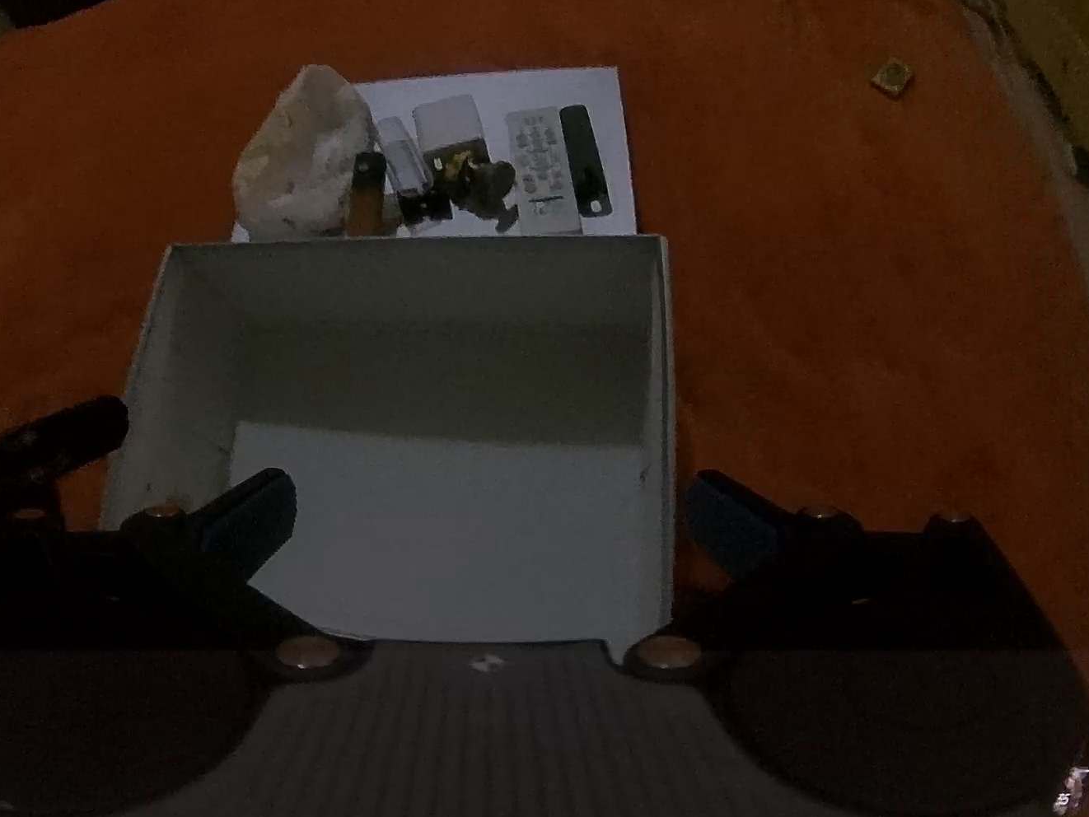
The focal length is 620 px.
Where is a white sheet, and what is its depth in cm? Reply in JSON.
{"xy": [577, 83], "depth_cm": 59.2}
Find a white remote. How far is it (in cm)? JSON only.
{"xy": [538, 170], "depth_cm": 53.9}
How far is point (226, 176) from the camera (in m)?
0.658
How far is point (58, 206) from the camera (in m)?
0.683
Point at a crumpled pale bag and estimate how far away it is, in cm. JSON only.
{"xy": [297, 157], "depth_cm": 52.4}
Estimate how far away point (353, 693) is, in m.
0.050
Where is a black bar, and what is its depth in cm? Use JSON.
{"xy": [581, 157], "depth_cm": 54.0}
